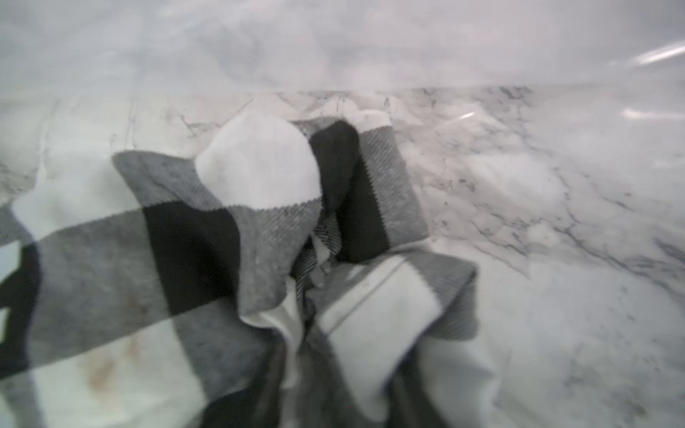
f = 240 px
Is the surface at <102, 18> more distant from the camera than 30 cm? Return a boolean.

False

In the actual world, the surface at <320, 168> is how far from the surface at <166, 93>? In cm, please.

12 cm

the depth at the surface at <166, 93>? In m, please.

It's roughly 0.14 m from the lens.

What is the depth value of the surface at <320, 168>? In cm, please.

Somewhere near 9 cm.

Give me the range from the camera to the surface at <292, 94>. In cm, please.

13 cm from the camera.

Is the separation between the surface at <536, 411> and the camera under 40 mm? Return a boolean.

False

